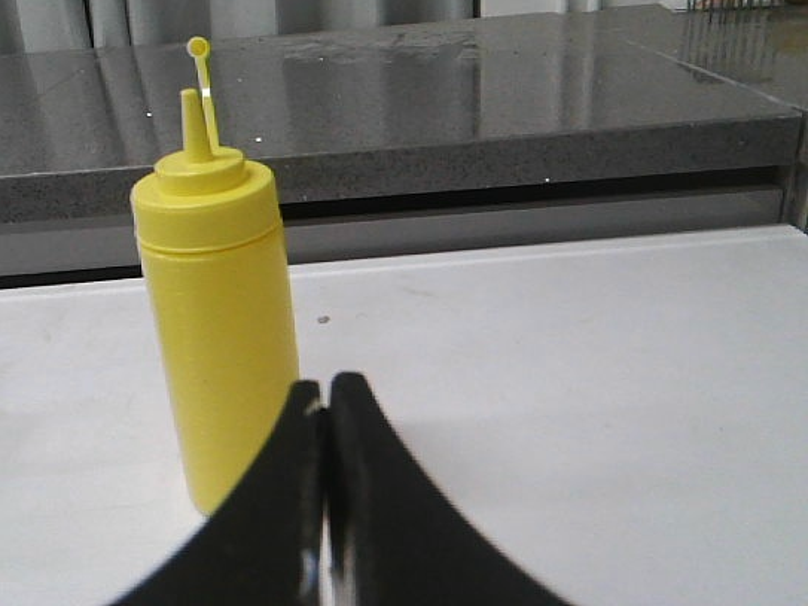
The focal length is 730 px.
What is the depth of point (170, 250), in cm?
29.6
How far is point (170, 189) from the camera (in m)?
0.30
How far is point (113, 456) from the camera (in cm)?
40.2
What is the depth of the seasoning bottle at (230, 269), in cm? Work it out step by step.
Actual size ≈ 6.0 cm
Edges: (148, 286), (285, 259)
Size in the image = √((285 - 148)² + (286 - 259)²) = 140 px
Depth = focal length · actual size / size in the image = 730 · 6.0 / 140 = 31.3 cm
